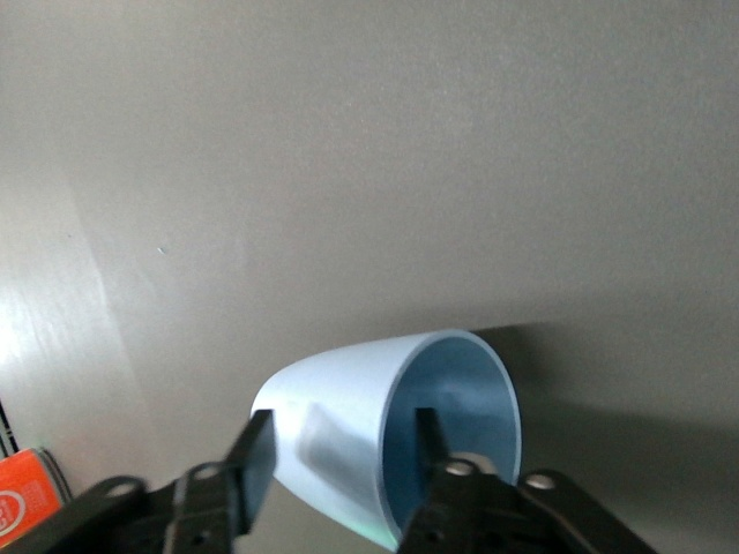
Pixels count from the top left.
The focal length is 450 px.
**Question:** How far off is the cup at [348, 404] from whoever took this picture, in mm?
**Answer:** about 146 mm

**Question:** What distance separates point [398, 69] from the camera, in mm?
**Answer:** about 178 mm

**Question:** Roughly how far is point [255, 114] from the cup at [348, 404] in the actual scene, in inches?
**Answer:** about 6.6 in

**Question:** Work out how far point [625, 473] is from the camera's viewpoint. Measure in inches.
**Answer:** about 6.4 in

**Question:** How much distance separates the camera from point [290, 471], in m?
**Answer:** about 0.167 m

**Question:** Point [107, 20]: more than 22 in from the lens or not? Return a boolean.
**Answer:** false

